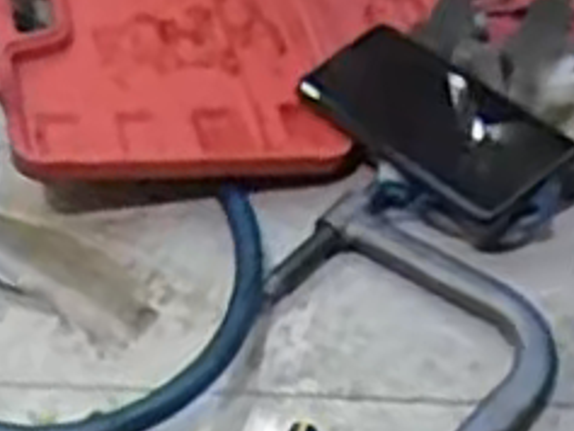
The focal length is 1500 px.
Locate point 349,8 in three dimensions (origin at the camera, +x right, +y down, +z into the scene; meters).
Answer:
(0.040, -0.132, 0.956)

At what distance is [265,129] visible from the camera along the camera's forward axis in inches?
34.20

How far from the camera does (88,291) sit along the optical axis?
2.657ft

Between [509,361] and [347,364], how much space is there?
0.08 meters

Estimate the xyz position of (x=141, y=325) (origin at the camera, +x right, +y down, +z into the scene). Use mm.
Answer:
(-77, 59, 796)

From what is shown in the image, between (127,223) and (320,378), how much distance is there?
0.509 feet

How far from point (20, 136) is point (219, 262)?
130 millimetres

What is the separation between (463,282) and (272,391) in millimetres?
122

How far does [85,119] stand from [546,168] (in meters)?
0.26

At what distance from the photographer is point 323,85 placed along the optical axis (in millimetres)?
849

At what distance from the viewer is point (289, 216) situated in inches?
32.93

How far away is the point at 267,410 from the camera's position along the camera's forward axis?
74.8 cm

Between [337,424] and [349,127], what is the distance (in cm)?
19.1

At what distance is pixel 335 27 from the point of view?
93.6 centimetres

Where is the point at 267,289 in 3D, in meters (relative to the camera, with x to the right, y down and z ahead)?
(-0.010, 0.040, 0.801)

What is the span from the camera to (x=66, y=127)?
0.84m

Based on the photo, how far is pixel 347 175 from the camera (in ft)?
2.74

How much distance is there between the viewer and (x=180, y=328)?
31.06 inches
